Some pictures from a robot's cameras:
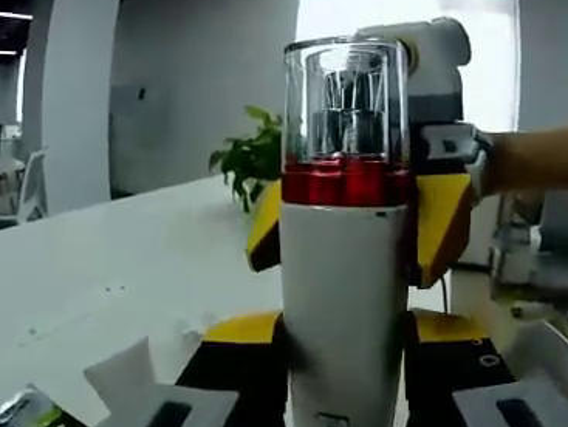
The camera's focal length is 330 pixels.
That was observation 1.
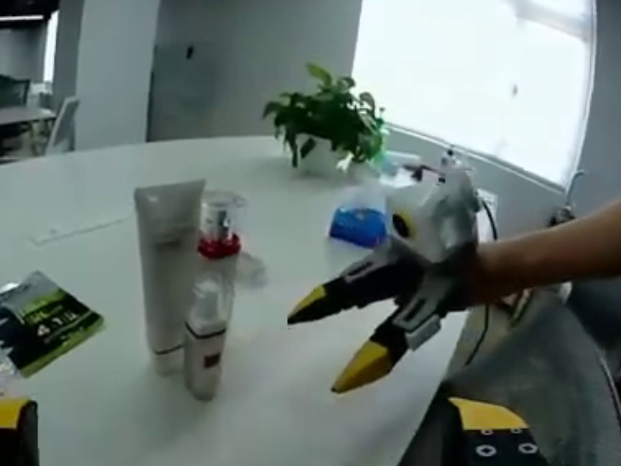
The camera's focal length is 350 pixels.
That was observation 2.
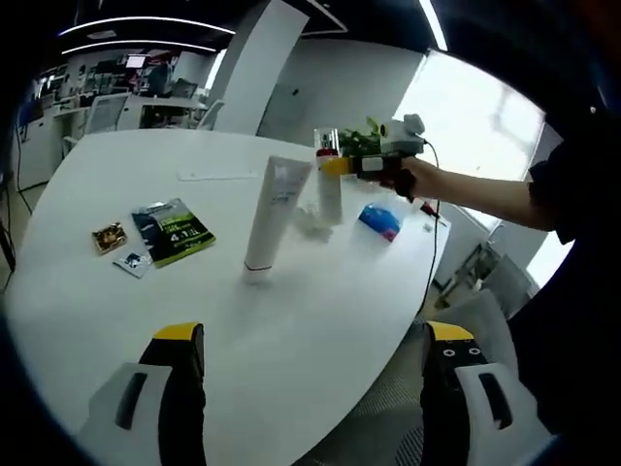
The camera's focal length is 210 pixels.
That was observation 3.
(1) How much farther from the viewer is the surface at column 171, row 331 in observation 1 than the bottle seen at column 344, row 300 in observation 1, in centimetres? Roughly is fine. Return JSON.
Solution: {"value_cm": 41}
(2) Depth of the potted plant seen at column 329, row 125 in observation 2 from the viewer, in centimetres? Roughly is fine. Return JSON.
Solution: {"value_cm": 105}
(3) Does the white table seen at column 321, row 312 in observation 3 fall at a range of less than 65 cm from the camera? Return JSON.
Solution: {"value": true}
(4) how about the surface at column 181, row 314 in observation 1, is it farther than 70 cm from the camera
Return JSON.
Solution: {"value": false}
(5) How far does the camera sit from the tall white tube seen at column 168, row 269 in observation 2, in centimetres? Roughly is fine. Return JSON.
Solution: {"value_cm": 25}
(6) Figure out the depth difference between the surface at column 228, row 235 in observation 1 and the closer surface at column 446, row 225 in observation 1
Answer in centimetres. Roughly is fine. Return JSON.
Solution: {"value_cm": 83}
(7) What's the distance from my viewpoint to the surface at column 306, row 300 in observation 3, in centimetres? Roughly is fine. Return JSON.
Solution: {"value_cm": 31}
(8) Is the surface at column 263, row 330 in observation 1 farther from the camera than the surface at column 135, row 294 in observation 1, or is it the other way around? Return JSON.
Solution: {"value": "surface at column 135, row 294 in observation 1"}
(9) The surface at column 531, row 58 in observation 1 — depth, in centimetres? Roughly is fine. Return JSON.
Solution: {"value_cm": 165}
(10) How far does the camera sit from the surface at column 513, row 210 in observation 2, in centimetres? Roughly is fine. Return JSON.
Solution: {"value_cm": 214}
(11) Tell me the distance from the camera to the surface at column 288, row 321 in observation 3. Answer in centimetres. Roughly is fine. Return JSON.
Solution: {"value_cm": 26}
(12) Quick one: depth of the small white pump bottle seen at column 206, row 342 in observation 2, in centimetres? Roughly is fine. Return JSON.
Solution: {"value_cm": 25}
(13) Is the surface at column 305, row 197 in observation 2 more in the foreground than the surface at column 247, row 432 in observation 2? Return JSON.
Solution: {"value": false}
